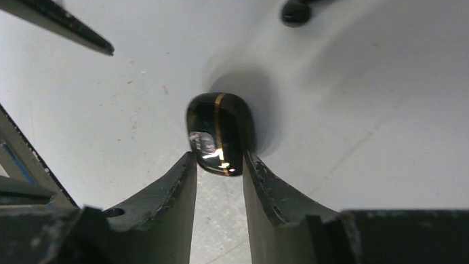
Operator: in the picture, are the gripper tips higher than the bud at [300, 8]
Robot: no
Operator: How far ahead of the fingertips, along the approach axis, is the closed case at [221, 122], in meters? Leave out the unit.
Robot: 0.024
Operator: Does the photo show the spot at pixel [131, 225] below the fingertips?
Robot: yes
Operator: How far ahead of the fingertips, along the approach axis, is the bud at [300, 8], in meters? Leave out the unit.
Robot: 0.043
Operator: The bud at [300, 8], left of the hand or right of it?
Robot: right
